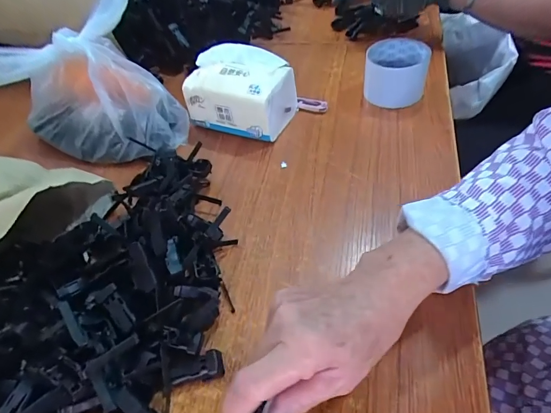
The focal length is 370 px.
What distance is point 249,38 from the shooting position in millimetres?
712

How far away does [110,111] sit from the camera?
47.8 cm

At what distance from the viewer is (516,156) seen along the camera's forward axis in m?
0.296

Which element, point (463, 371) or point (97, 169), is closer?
point (463, 371)

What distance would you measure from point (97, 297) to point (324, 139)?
0.329m

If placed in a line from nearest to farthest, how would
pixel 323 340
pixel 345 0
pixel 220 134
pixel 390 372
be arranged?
pixel 323 340 < pixel 390 372 < pixel 220 134 < pixel 345 0

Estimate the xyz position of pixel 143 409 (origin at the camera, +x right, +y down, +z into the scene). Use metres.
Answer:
(-0.093, 0.143, 0.258)

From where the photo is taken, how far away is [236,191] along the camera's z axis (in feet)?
1.453

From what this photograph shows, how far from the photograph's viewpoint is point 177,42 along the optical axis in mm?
630

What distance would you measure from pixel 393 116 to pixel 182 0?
48.1 centimetres

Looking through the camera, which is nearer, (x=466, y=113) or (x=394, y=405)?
(x=394, y=405)

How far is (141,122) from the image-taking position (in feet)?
1.565

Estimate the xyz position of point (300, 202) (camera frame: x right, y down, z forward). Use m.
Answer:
(0.030, -0.005, 0.429)

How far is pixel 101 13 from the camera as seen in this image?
43.2 cm

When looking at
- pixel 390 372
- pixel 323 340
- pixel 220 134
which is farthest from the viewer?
pixel 220 134

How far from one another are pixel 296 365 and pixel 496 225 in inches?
7.29

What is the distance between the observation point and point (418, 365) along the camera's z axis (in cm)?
29.8

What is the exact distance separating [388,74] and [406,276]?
320 millimetres

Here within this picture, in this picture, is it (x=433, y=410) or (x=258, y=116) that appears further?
(x=258, y=116)

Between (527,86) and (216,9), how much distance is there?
579 millimetres

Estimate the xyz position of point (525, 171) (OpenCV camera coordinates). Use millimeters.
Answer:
(197, -28, 289)

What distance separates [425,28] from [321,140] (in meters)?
0.368

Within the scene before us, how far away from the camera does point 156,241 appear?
32.8 centimetres
